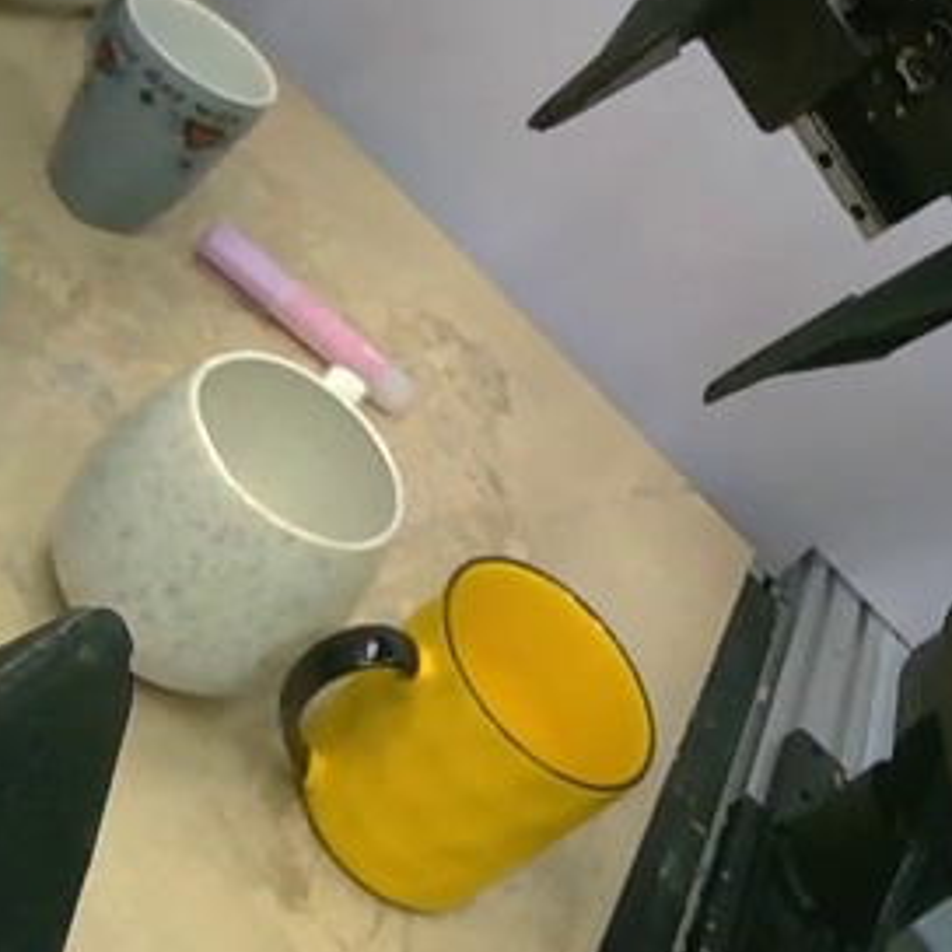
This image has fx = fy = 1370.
Q: If someone named the wrong side of the white cup near (222,519) for the yellow cup near (484,726) from the camera's view, which side would a correction say: right or left?
A) right B) left
A: A)
Q: Is the white cup near (222,519) farther from the right or left edge of the photo?
A) right B) left
A: A)
Q: If the photo were read like a map with north at the top, which of the yellow cup near (484,726) or the white cup near (222,519) would be further south?
A) the white cup B) the yellow cup
A: B)
